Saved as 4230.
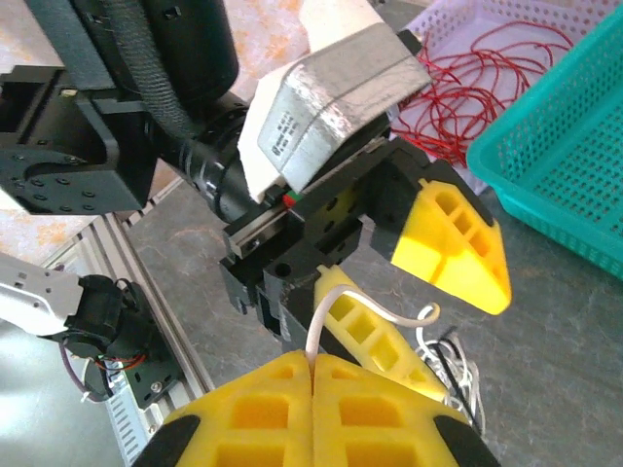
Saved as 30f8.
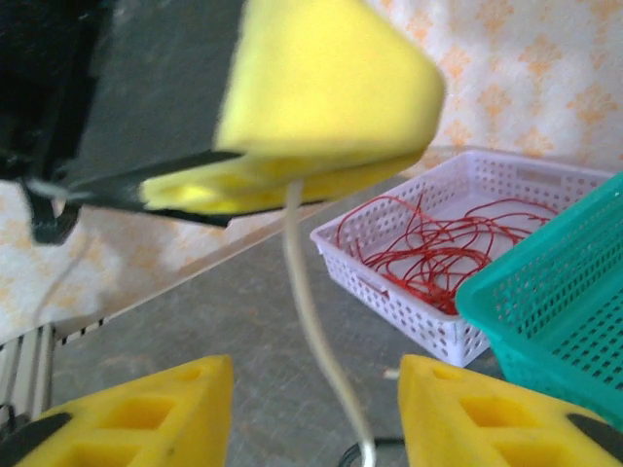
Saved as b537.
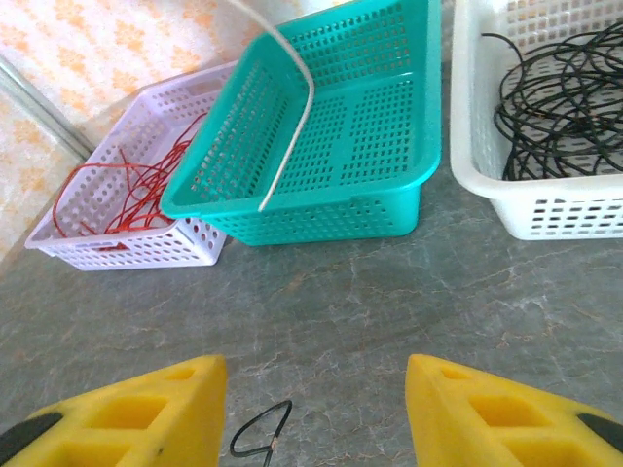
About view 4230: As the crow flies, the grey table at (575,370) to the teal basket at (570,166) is 24.4 cm.
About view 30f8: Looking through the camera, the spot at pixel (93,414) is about 6.4 cm away.
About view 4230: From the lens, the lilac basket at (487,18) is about 62.8 cm away.
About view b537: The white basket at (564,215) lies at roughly 26.0 cm from the camera.
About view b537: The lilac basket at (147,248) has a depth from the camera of 42.5 cm.
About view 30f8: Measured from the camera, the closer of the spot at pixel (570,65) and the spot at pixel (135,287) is the spot at pixel (570,65).
